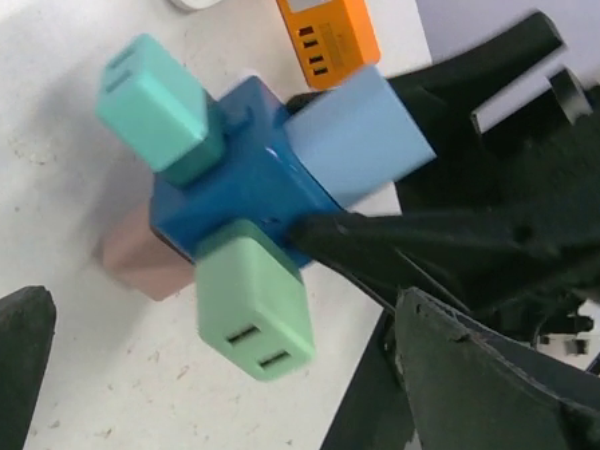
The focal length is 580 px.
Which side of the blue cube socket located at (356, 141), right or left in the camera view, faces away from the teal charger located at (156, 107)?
right
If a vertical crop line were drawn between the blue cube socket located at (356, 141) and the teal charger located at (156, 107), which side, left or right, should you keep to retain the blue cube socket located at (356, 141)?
right
